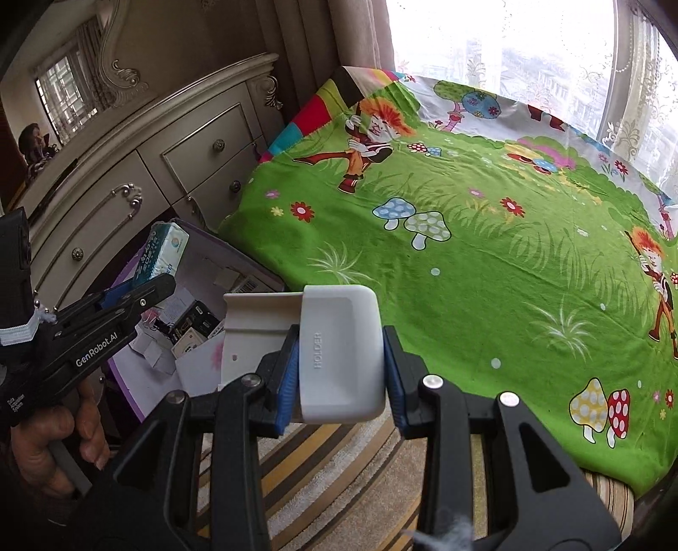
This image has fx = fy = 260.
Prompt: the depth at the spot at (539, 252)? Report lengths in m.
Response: 0.25

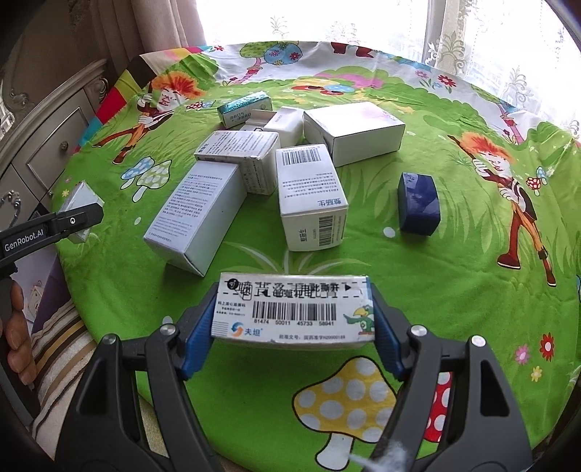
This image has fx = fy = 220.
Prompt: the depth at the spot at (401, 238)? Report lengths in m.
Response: 0.16

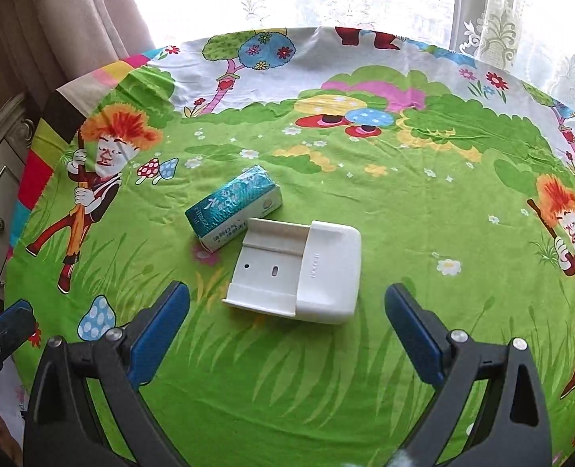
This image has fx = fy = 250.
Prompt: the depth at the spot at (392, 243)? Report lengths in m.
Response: 0.17

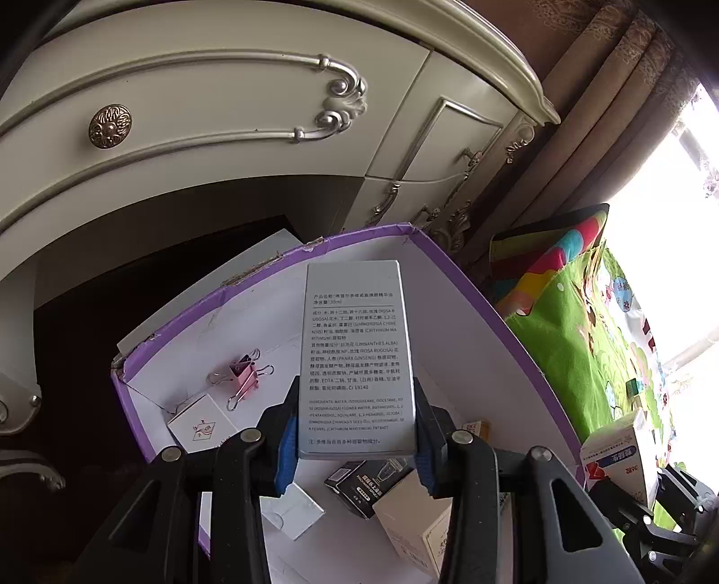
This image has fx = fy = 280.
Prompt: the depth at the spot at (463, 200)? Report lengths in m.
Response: 0.48

